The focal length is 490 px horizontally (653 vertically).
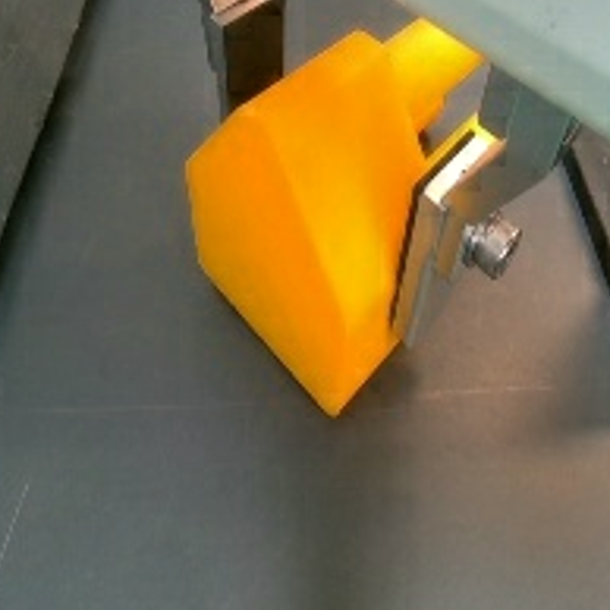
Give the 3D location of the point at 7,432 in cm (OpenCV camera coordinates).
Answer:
(-8.9, 2.9, 14.4)

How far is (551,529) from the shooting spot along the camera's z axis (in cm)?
12.8

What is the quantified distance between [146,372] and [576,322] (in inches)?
5.38

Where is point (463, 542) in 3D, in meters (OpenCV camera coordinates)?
(0.041, 0.046, 0.127)

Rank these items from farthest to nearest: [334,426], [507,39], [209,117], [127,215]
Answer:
1. [209,117]
2. [127,215]
3. [334,426]
4. [507,39]

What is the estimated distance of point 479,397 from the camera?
0.478 feet

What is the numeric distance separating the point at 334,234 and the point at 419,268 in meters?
0.021

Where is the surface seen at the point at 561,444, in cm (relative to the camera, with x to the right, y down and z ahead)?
(7.2, 3.0, 13.9)

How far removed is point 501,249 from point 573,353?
6.3 centimetres

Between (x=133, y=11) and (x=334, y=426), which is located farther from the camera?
(x=133, y=11)

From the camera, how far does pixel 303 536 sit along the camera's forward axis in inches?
5.07

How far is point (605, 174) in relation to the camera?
0.177 m

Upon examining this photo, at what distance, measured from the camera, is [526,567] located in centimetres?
12.4

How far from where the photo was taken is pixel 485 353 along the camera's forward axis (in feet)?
0.501

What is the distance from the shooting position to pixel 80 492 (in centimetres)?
13.5

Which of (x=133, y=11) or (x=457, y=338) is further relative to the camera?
(x=133, y=11)

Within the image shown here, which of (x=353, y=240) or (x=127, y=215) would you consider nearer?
(x=353, y=240)

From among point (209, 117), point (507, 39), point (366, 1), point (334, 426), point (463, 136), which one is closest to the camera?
point (507, 39)

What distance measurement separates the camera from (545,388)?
0.147m

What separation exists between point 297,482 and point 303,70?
8.2 centimetres

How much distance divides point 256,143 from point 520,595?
4.14 inches

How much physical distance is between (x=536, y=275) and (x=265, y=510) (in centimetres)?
10.7

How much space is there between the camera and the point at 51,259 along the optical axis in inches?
6.84
